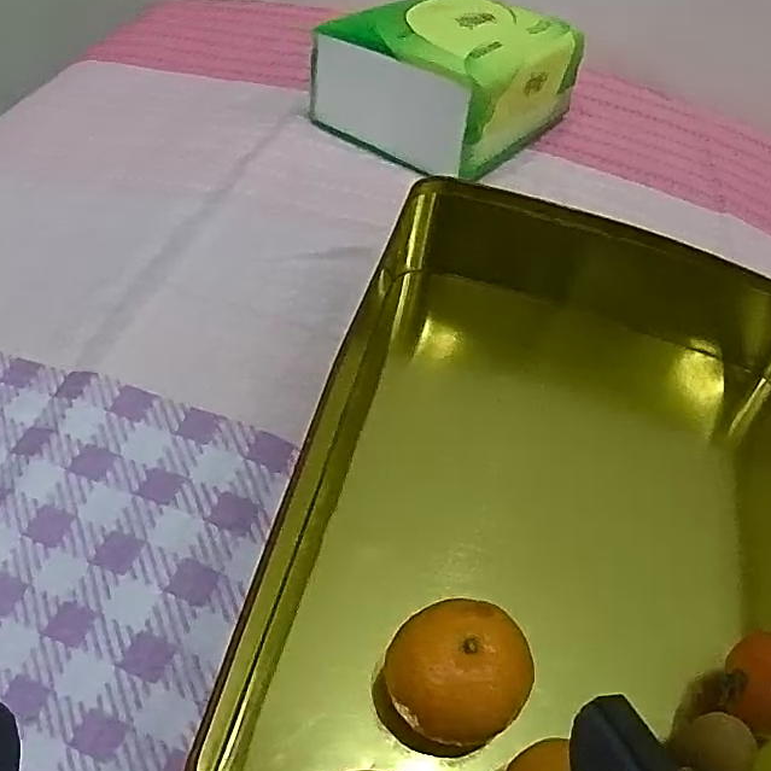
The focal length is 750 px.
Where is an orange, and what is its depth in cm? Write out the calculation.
Location: (456, 671)
Endpoints: (401, 717), (516, 625)
Size in the image = sqrt((516 - 401)^2 + (717 - 625)^2) = 147 px
Real size: about 3.7 cm
Depth = focal length * real size / size in the image = 750 * 3.7 / 147 = 18.9 cm
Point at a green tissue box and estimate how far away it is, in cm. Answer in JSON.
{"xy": [450, 77], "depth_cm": 29.4}
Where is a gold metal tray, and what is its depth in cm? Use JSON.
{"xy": [590, 426], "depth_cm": 25.4}
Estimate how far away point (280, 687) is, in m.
0.201
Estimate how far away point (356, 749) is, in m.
0.192
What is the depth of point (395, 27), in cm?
31.2
